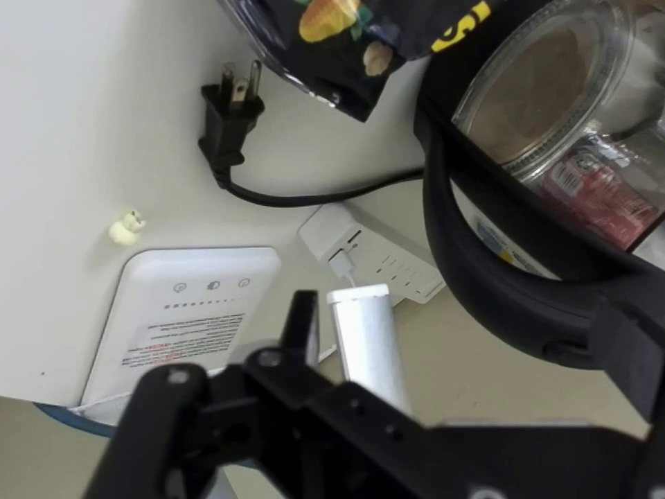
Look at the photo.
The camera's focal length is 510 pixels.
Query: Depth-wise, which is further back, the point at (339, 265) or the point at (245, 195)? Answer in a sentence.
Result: The point at (339, 265) is further away.
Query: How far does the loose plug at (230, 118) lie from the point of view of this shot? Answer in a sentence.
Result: Its depth is about 25.3 centimeters.
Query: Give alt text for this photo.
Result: An unplugged black power cord lies on a white surface near a white power strip, a printed white panel and a clear container.
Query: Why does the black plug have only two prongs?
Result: It actually has three prongs.
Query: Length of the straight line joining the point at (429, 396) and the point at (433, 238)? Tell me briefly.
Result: Around 28.8 centimeters.
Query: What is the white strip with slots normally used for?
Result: Powering or charging several devices
